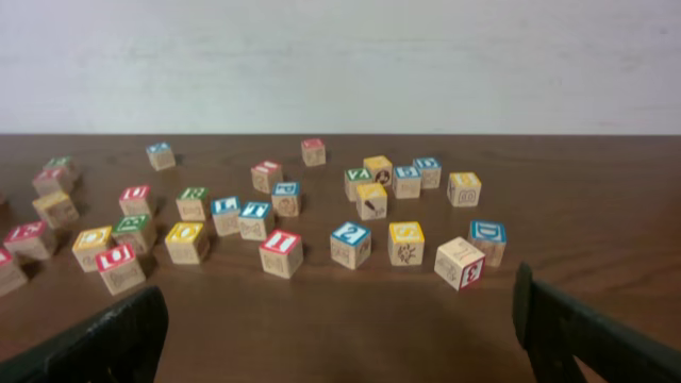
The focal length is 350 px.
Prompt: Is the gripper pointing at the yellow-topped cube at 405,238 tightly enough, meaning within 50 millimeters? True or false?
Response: false

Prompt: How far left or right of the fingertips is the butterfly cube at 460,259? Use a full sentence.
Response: The left/right displacement of the butterfly cube at 460,259 relative to the tool tip is 105 millimeters right.

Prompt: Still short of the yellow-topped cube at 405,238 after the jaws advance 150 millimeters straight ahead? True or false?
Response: true

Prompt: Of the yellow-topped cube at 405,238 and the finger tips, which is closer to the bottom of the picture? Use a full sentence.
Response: The finger tips are nearer the bottom of the picture than the yellow-topped cube at 405,238.

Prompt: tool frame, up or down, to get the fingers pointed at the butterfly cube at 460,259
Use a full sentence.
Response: In gripper coordinates, pointing straight at the butterfly cube at 460,259 requires the gripper to move down.

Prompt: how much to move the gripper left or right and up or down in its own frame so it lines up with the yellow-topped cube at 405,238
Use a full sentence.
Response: To center the yellow-topped cube at 405,238 on the tool axis, the gripper moves 63 millimeters right and 104 millimeters down.

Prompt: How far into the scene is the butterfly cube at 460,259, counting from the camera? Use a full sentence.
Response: Relative to the camera, the butterfly cube at 460,259 sits at a depth of 297 millimeters.

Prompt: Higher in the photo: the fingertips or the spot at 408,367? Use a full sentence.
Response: The fingertips are higher in the photo.

